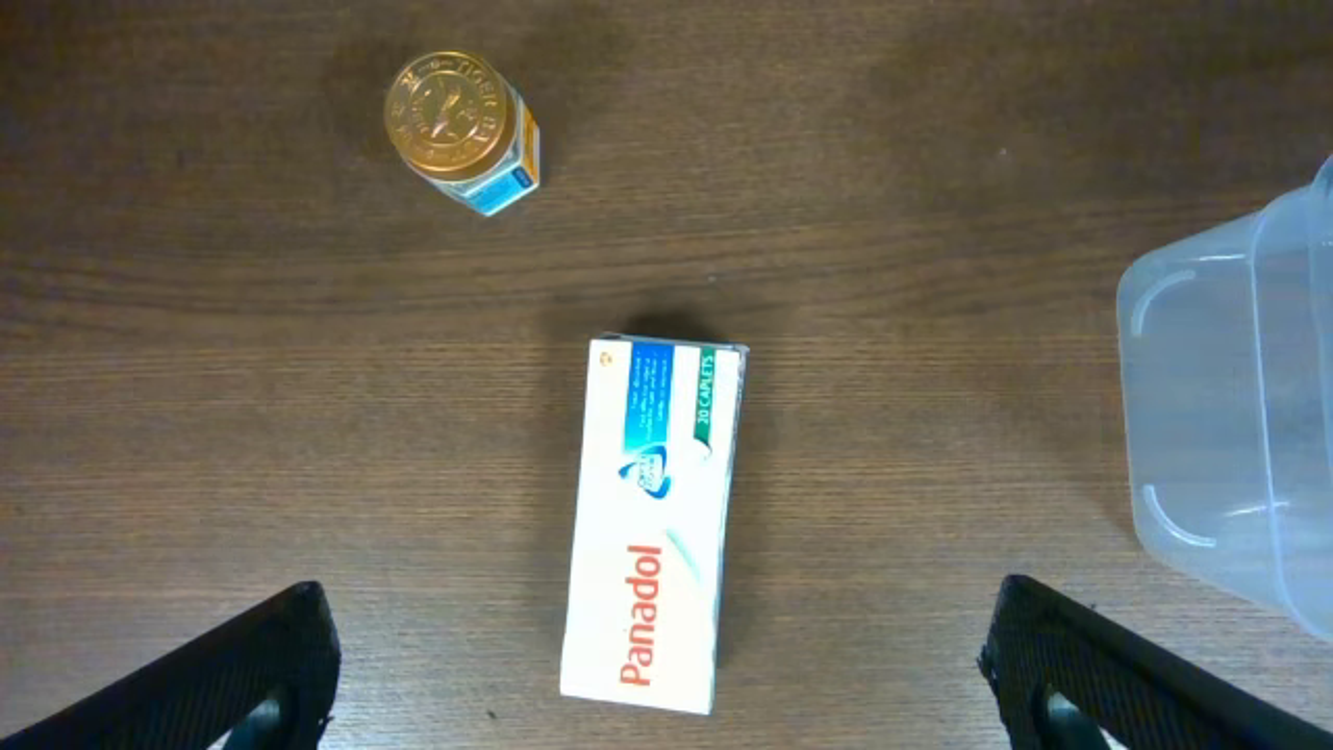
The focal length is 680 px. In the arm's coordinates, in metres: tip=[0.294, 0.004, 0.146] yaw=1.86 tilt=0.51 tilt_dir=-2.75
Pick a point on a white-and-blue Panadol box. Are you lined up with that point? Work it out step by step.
White-and-blue Panadol box: at (663, 384)
Where the gripper would land: (687, 501)
Offset right in the image: about -0.007 m
Offset up in the image: about 0.039 m
Image right, in the arm's axes = (cos(yaw), sin(yaw)) = (cos(1.86), sin(1.86)) = (-0.285, 0.958)
Image up, in the arm's axes = (-sin(yaw), cos(yaw)) = (-0.958, -0.285)
Move = offset right * image right + offset up * image up = -0.007 * (-0.285, 0.958) + 0.039 * (-0.958, -0.285) = (-0.035, -0.018) m
Target = tip + move = (0.294, 0.004) + (-0.035, -0.018) = (0.259, -0.014) m
Distance to move = sqrt((-0.035)^2 + (-0.018)^2) = 0.039 m
Lined up (within 0.02 m)? 0.039 >= 0.02, so no
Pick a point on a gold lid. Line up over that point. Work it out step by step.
Gold lid: at (450, 115)
Where the gripper would land: (687, 501)
Offset right in the image: about -0.073 m
Offset up in the image: about 0.120 m
Image right, in the arm's axes = (cos(yaw), sin(yaw)) = (cos(1.86), sin(1.86)) = (-0.285, 0.958)
Image up, in the arm's axes = (-sin(yaw), cos(yaw)) = (-0.958, -0.285)
Move = offset right * image right + offset up * image up = -0.073 * (-0.285, 0.958) + 0.120 * (-0.958, -0.285) = (-0.094, -0.104) m
Target = tip + move = (0.294, 0.004) + (-0.094, -0.104) = (0.200, -0.100) m
Distance to move = sqrt((-0.094)^2 + (-0.104)^2) = 0.140 m
Lined up before the move (within 0.02 m)? 0.140 >= 0.02, so no
